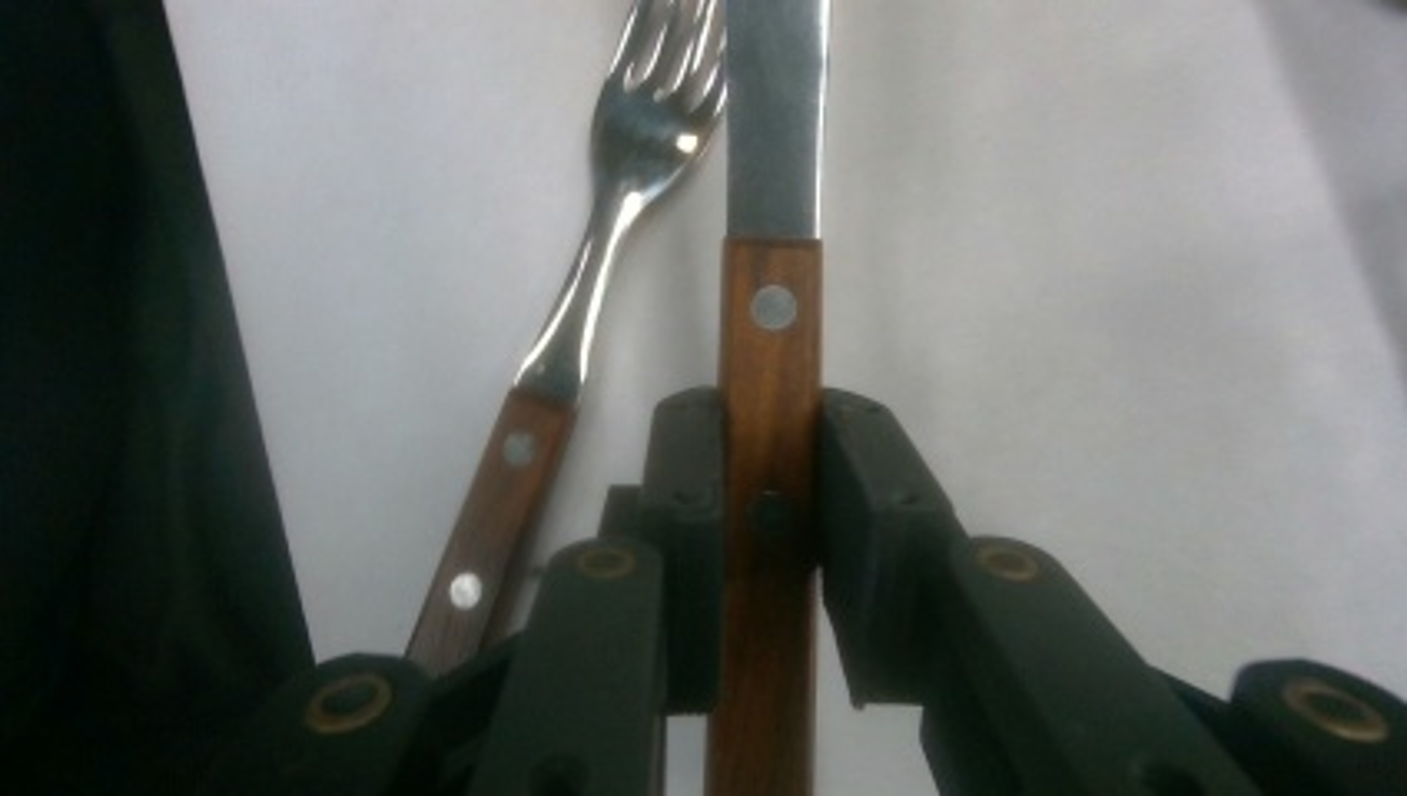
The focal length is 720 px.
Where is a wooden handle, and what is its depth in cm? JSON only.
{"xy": [486, 552], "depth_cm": 13.1}
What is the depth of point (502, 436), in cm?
13.4
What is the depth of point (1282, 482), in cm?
14.1
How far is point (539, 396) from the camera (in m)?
0.137
